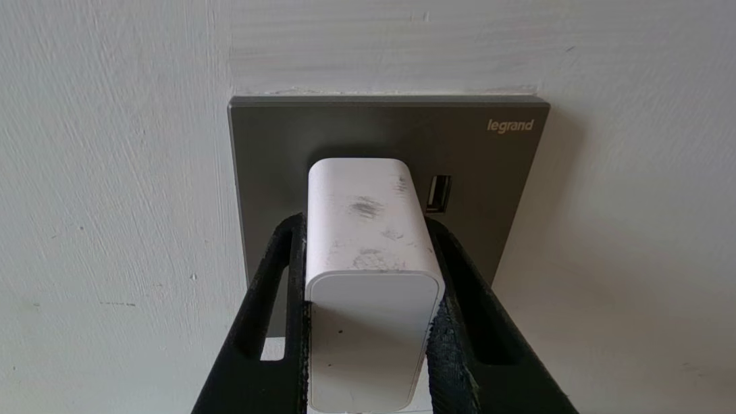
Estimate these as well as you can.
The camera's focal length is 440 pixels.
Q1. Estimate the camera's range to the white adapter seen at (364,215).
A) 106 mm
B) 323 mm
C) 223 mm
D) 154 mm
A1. A

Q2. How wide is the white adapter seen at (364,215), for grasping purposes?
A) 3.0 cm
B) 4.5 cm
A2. A

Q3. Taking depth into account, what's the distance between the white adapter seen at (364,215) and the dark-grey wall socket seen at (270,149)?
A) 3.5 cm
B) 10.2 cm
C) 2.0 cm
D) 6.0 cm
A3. A

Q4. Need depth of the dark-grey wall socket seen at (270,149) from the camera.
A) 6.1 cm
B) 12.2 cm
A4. B

